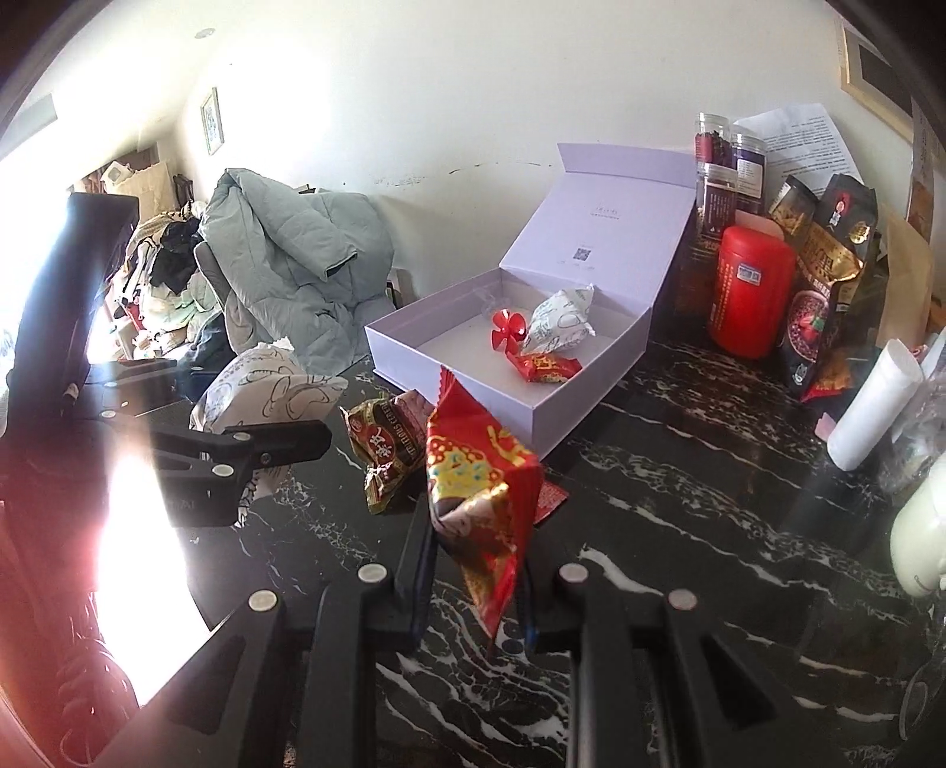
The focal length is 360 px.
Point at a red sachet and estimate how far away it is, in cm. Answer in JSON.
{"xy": [484, 478], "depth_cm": 8.8}
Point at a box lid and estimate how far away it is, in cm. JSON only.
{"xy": [609, 225], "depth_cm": 41.2}
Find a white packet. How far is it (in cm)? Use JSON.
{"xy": [560, 324], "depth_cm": 35.4}
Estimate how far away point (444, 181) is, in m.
0.738
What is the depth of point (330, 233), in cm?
76.7
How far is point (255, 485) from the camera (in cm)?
13.6
